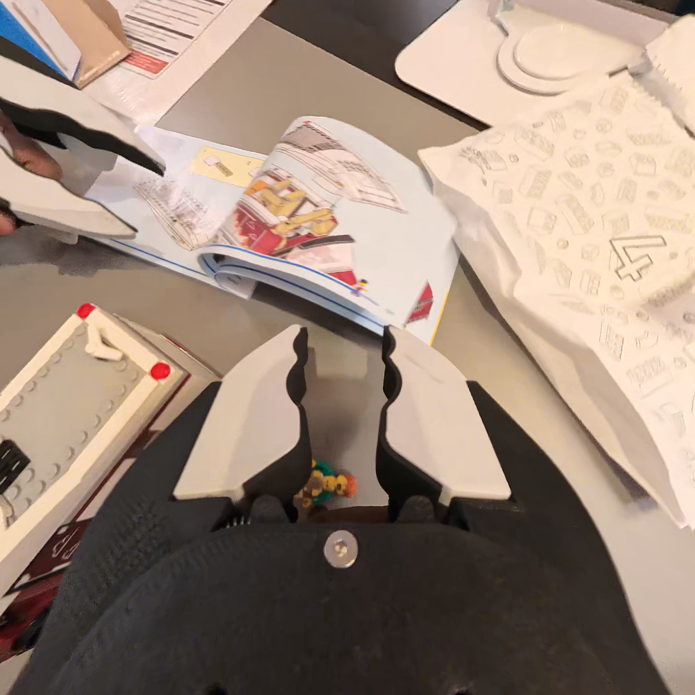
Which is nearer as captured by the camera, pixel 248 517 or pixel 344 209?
pixel 248 517

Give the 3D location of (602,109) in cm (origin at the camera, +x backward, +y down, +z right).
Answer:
(-21.4, -17.5, 18.7)

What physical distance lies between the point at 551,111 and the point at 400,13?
0.657 feet

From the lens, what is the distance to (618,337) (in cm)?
16.9

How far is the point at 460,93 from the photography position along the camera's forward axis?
24.7 centimetres

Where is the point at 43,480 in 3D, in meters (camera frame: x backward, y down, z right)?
(-0.121, 0.055, -0.126)

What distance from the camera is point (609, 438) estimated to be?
6.17 inches

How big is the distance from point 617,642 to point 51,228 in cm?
28.7

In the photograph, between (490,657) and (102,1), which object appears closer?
(490,657)

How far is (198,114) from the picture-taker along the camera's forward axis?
28.3cm

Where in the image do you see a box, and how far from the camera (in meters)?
(67, 41), 0.306 meters

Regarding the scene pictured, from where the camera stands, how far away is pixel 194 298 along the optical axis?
0.226 meters

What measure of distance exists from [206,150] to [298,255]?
0.626ft

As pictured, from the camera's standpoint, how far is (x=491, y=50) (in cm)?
25.6

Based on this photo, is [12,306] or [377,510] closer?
[377,510]

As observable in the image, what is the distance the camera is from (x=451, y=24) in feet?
0.891

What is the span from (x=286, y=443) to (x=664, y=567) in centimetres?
20.7

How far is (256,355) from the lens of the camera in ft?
0.346
